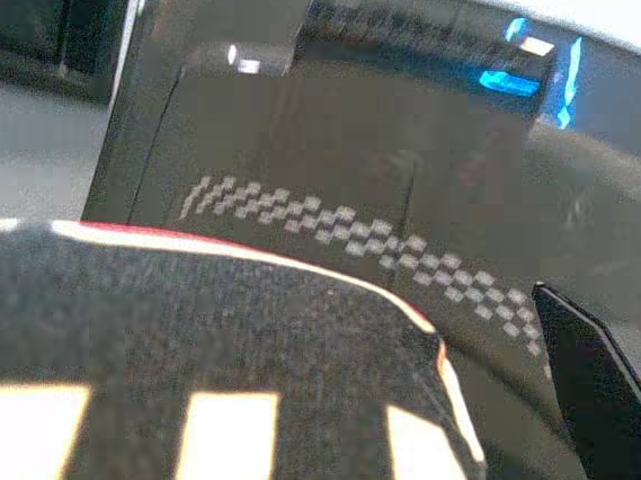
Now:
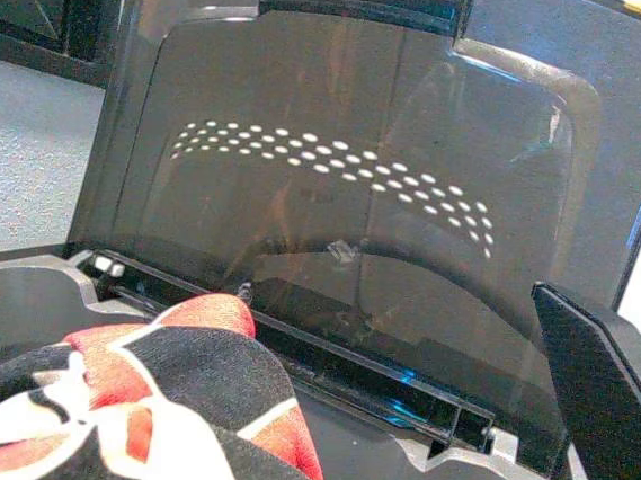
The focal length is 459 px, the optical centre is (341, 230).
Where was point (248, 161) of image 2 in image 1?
[268, 233]
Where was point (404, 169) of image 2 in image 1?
[457, 266]
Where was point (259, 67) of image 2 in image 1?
[289, 123]
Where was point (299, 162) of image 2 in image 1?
[328, 242]
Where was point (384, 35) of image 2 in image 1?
[441, 103]
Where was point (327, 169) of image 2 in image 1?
[360, 253]
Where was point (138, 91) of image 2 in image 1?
[143, 135]
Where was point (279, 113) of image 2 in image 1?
[310, 181]
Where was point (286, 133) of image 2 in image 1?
[317, 207]
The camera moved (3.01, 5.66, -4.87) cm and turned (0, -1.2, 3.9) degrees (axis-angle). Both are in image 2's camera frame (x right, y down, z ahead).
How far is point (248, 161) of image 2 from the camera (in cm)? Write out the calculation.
Match in image 1: (268, 233)
Lens distortion: small
With the camera's turn undone = (268, 233) rotated by (0, 1.2, -3.9) degrees = (278, 238)
Parallax in y = 238 - 161 = 77 px
Pixels from centre = 238 - 230 = 8 px
Depth = (focal length * move down - pixels from centre * move ahead) / parallax = (459 * 5.66 - 8 * (-4.87)) / 77 = (2597.94 - (-38.96)) / 77 = 2636.9 / 77 = 34.2 cm
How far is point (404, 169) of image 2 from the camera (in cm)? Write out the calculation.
Match in image 1: (457, 266)
Lens distortion: small
With the camera's turn undone = (457, 266) rotated by (0, 1.2, -3.9) degrees = (469, 258)
Parallax in y = 258 - 169 = 89 px
Pixels from centre = 258 - 230 = 28 px
Depth = (focal length * move down - pixels from centre * move ahead) / parallax = (459 * 5.66 - 28 * (-4.87)) / 89 = (2597.94 - (-136.36)) / 89 = 2734.3 / 89 = 30.7 cm
